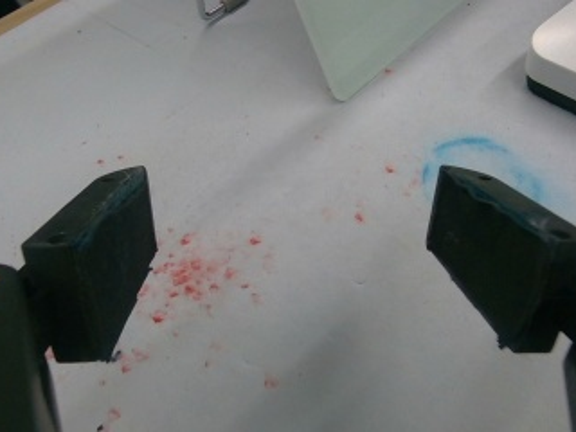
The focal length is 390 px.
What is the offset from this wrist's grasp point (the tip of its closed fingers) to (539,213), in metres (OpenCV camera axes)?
(0.051, 0.004, -0.027)

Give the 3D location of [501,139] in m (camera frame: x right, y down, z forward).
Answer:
(0.096, -0.034, 0.179)

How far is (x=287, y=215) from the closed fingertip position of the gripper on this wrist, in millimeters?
67

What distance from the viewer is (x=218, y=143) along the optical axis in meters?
0.209

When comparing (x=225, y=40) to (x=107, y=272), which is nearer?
(x=107, y=272)

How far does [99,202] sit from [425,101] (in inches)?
6.67

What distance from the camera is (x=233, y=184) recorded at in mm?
190

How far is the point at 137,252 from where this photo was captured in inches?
3.83

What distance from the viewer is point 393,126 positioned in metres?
0.194

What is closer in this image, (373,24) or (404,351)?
(404,351)

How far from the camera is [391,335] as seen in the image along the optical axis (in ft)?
0.454

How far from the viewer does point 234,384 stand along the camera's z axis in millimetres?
137

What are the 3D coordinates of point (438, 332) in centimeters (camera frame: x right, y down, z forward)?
(5.2, 4.0, 13.7)

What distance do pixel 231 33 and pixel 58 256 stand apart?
241 millimetres

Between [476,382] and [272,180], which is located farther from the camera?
[272,180]

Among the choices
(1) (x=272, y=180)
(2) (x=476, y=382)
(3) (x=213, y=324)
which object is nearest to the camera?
(2) (x=476, y=382)

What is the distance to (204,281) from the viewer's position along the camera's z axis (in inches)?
6.40

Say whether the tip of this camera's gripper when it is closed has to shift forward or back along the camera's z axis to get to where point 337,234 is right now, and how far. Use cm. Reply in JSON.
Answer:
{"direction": "forward", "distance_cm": 5.7}

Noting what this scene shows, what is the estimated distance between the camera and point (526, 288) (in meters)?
0.078

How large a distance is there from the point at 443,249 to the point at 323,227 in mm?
69

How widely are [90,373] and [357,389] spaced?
0.331 ft

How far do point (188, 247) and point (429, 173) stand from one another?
0.367ft

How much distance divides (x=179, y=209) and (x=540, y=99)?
18.0 cm

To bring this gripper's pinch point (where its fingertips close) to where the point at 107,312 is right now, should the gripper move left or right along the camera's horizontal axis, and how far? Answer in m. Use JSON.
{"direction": "left", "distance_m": 0.038}

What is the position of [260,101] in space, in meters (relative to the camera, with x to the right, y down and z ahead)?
(-0.016, -0.065, 0.222)

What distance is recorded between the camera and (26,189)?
0.703 feet

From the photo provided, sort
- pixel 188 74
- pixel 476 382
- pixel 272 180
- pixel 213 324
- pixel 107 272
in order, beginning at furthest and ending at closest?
pixel 188 74
pixel 272 180
pixel 213 324
pixel 476 382
pixel 107 272
